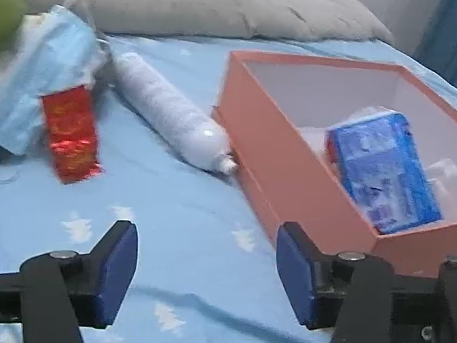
Input: Q: distance between the blue plastic tissue pack at (374, 158) and the red packet at (69, 111) in centimeters? Roughly is fine.
Output: 34 cm
Input: i wonder if the red packet is wider than 2 cm
Output: Yep
Input: Quick one: depth of the red packet in centimeters? Roughly is fine.
Output: 52 cm
Input: How much length does the red packet have in centimeters? Roughly is fine.
Output: 10 cm
